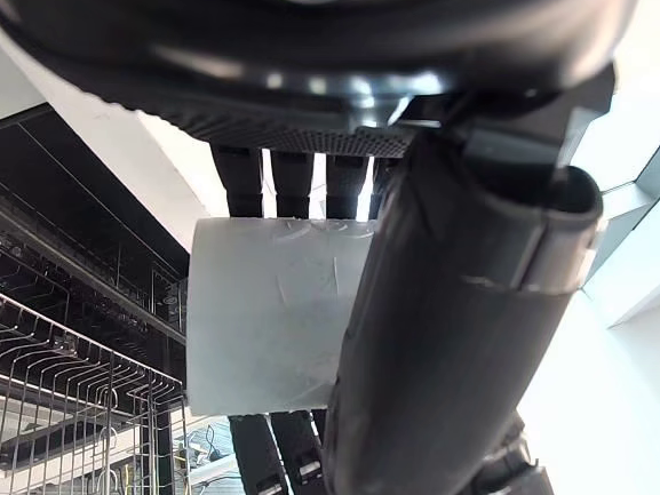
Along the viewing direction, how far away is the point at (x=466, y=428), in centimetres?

6 cm

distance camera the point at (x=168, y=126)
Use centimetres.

26 cm

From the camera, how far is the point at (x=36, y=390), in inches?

21 in

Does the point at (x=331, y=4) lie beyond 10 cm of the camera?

no

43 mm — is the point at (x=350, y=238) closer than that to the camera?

no

